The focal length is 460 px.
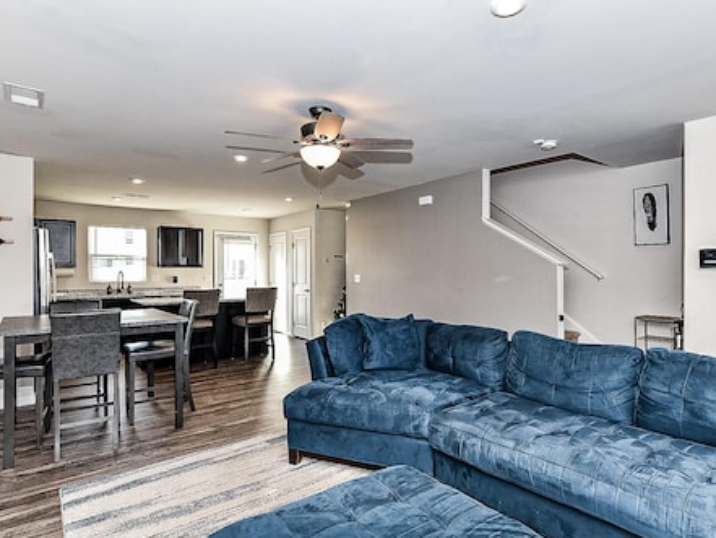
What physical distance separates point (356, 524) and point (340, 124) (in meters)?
2.25

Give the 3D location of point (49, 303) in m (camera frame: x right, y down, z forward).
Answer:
(-3.32, 0.37, 4.95)

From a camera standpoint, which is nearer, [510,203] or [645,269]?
[645,269]

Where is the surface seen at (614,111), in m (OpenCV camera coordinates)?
(1.85, -1.13, 3.31)

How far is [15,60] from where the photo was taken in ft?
8.06

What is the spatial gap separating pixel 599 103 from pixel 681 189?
2337mm

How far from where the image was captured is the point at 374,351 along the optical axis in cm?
351

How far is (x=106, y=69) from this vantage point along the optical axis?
8.39 ft

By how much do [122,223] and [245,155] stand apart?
481cm

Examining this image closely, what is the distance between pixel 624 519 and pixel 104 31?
9.98 feet

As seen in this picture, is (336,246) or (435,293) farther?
(336,246)

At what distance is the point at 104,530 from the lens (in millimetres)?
2253

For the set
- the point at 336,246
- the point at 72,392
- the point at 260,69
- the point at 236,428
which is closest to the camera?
the point at 260,69

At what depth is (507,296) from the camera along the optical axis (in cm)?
513

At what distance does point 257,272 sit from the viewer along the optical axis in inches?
382

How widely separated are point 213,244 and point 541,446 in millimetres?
7994

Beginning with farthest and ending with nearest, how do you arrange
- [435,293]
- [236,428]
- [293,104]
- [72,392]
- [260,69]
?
[435,293], [72,392], [236,428], [293,104], [260,69]

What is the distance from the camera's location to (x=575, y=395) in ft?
8.43

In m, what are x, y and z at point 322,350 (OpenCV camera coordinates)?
(-0.26, 0.61, 3.39)

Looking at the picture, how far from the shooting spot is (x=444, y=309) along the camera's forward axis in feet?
19.1

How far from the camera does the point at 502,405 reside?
8.65 feet

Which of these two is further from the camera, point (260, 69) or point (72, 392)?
point (72, 392)

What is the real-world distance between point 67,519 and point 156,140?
2.90m
